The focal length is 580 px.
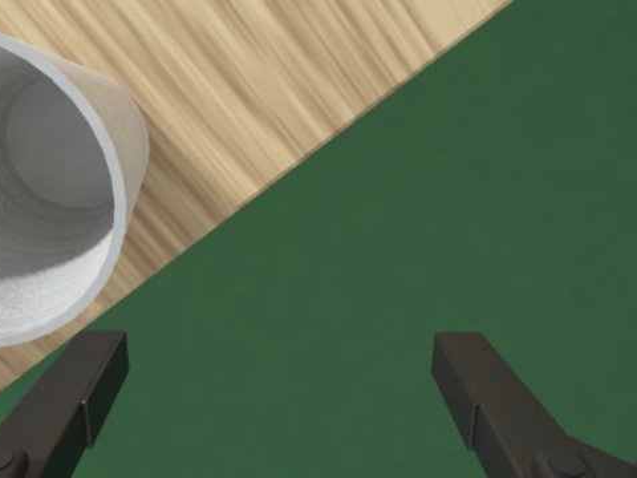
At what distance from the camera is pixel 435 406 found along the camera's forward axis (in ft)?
3.687

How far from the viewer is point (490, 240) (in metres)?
1.029

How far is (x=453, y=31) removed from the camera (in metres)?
0.240

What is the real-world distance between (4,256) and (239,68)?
0.382 ft

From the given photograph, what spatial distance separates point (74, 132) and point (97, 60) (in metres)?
0.031

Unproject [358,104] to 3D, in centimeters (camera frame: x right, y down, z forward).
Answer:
(1.7, -5.7, 24.6)

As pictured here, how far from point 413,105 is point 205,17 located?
75.4 centimetres

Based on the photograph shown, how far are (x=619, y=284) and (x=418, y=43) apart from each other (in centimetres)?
98.3

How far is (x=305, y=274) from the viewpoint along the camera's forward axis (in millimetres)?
1020

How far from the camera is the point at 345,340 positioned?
1.065 m

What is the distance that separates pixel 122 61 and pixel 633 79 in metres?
0.954

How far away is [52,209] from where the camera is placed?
23.8 centimetres

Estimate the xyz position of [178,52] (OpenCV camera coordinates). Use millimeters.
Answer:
(-57, -76, 233)

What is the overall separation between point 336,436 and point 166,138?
3.231ft

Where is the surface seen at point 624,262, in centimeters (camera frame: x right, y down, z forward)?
(53.7, 4.1, 106.3)

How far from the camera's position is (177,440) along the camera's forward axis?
1101 mm

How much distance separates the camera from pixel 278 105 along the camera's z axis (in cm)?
24.3

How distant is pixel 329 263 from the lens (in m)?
1.017
